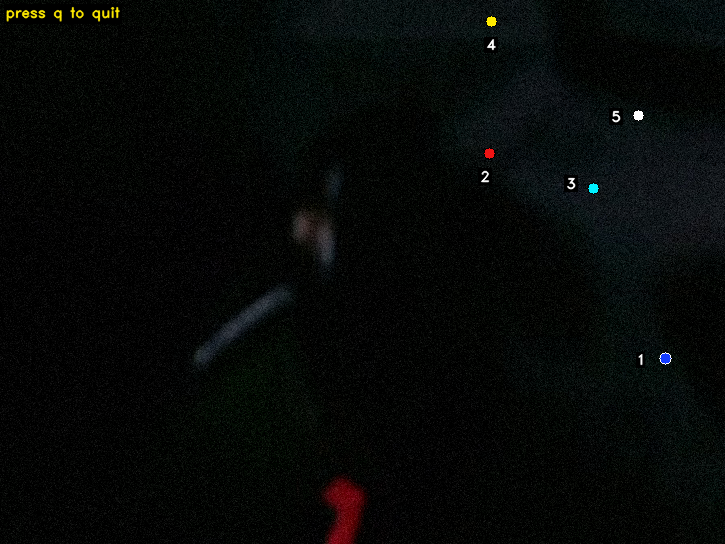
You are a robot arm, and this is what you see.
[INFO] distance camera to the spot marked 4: 21.5 cm.
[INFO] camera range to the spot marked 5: 19.9 cm.
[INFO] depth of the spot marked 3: 20.9 cm.
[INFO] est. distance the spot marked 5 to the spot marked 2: 4.2 cm.
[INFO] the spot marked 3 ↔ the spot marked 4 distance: 4.9 cm.
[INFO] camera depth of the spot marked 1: 20.0 cm.
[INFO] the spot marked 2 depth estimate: 22.6 cm.
